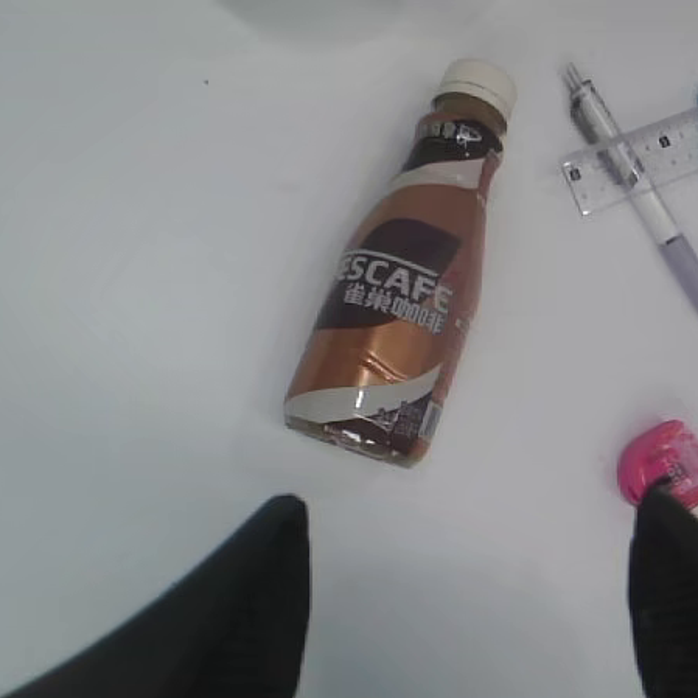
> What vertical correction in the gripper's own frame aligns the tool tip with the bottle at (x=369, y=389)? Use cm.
down 3.8
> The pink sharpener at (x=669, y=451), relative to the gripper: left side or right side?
right
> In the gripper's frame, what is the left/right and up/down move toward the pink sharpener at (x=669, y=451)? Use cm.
right 9.1, down 9.4
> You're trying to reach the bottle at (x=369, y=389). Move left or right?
left
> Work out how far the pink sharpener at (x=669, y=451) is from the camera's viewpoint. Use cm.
34.3
